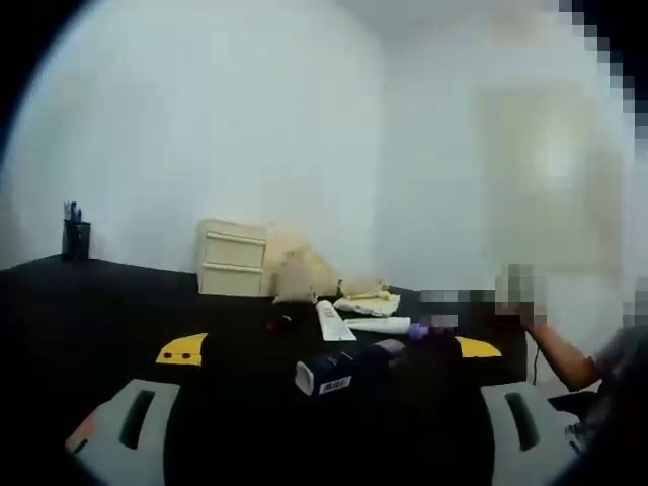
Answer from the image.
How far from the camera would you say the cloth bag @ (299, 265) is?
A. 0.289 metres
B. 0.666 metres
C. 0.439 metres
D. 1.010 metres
C.
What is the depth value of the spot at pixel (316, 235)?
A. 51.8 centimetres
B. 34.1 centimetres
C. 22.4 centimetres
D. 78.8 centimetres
D.
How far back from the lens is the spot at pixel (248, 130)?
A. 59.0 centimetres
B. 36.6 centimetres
A.
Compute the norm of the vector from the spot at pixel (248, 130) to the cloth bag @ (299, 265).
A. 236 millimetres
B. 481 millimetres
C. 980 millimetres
B.
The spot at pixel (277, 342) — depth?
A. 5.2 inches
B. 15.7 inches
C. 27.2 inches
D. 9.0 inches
D.
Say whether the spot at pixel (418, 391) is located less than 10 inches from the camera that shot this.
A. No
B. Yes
B.
